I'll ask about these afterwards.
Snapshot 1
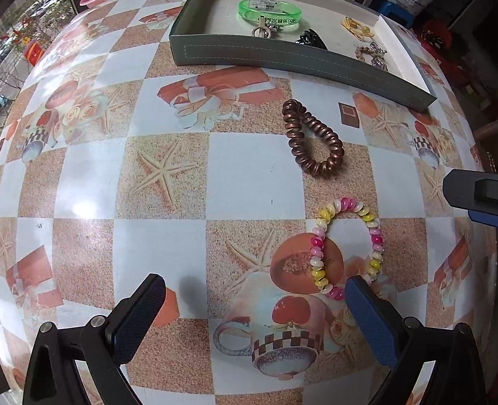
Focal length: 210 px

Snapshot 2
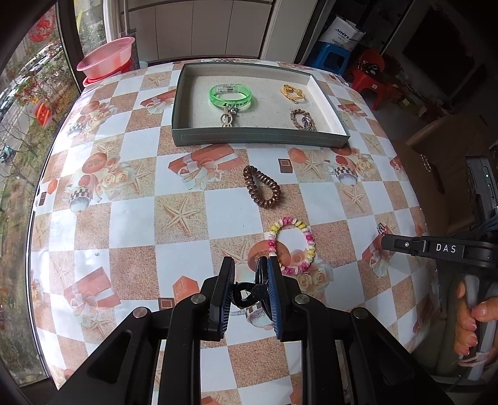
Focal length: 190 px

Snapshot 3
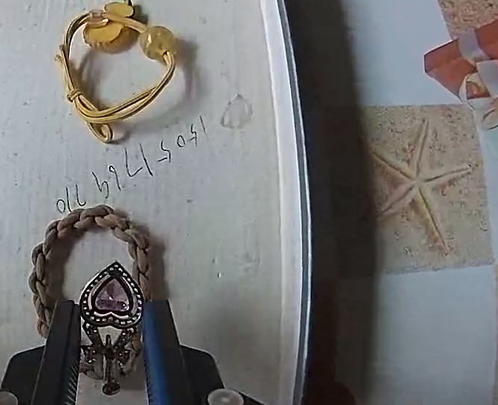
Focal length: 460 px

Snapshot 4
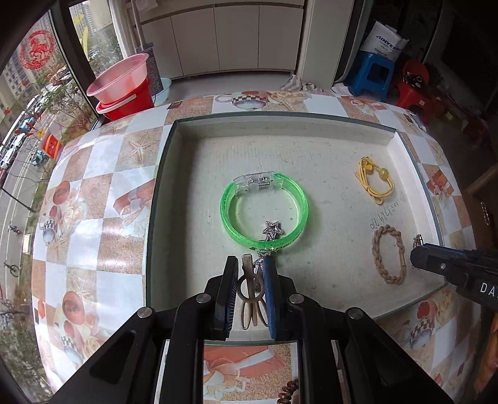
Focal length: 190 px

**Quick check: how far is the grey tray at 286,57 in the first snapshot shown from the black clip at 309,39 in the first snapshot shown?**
0.049 m.

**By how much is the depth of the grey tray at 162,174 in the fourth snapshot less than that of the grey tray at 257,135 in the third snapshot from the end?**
0.104 m.

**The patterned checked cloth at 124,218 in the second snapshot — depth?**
0.209 m.

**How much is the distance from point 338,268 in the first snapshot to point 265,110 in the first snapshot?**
0.132 m.

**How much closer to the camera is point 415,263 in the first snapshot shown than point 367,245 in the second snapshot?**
0.113 m.

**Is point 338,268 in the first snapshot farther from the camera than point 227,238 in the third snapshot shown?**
No.

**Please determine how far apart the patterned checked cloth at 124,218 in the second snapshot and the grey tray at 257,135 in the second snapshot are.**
0.218 m.

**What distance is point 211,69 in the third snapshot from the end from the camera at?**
0.319 m.

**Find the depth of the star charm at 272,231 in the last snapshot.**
0.165 m.

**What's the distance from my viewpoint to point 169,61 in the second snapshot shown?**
1.175 m.

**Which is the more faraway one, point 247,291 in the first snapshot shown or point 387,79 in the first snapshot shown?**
Point 387,79 in the first snapshot shown.

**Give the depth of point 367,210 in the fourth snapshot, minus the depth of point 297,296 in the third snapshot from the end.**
0.100 m.

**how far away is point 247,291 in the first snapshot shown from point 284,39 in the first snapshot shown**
0.244 m.

